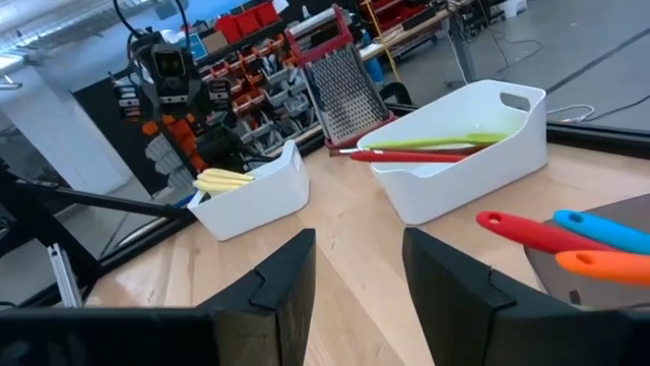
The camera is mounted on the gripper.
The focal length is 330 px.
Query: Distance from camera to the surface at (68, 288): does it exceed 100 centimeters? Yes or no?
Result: no
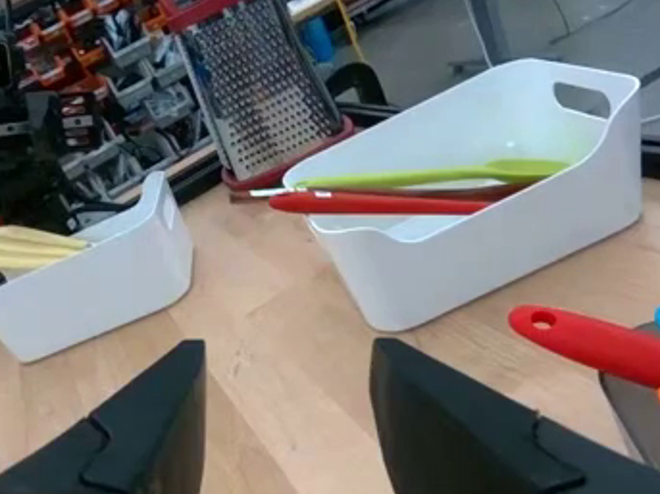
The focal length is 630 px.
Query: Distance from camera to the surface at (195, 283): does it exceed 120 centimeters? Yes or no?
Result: no
